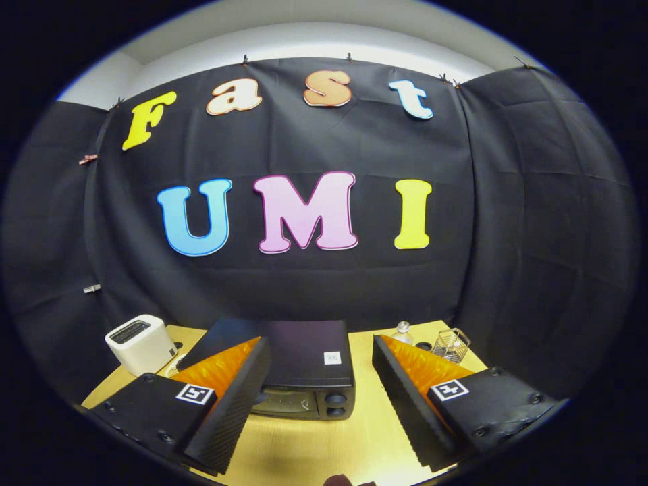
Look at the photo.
The depth at point column 502, row 228 is 76.6 cm.
Comparing point column 381, row 387 with point column 233, row 389, the object at greater depth is point column 381, row 387.
In this image, the depth of point column 304, row 301 is roughly 87.9 cm.
